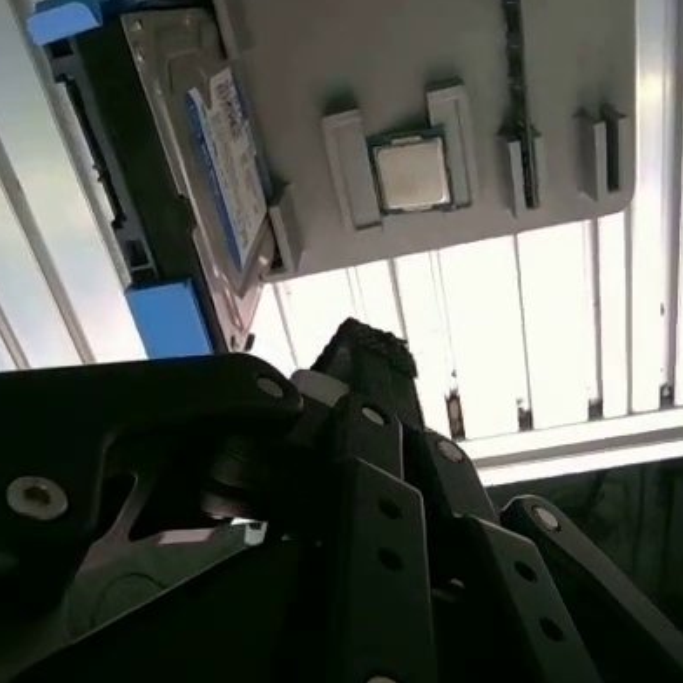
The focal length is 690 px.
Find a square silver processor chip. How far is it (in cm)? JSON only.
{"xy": [413, 176], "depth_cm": 31.9}
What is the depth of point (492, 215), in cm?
33.4
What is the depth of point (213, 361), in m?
0.114
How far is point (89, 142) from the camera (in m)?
0.184
